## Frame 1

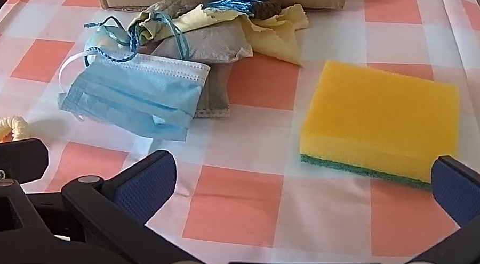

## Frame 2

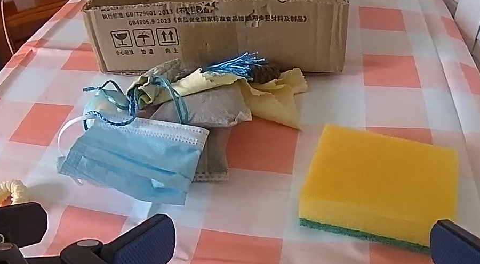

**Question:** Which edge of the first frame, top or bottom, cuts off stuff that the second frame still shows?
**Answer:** top

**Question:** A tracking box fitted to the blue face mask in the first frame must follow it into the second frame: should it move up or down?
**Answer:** down

